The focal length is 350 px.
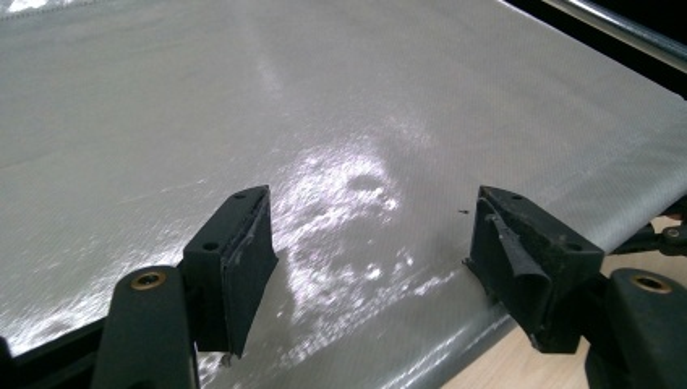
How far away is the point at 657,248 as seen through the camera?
0.218m

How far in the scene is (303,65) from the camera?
271 mm

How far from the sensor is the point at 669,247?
0.694 ft

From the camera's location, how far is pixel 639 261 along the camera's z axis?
0.314 metres

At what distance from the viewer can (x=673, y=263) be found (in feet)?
1.032

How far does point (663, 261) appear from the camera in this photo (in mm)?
315

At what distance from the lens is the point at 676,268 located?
1.024 ft

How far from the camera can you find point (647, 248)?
222mm
